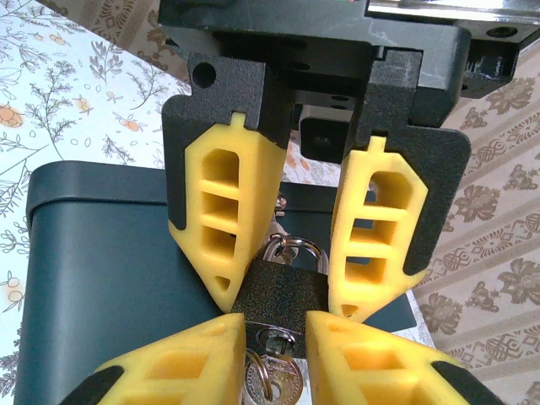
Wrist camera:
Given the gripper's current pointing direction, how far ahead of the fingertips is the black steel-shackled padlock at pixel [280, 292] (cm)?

1.1

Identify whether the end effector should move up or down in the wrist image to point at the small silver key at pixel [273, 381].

down

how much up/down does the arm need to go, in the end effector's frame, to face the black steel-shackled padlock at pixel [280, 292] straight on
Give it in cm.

up: 0.3

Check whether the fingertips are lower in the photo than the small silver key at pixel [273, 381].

no

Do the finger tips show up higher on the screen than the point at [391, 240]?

no

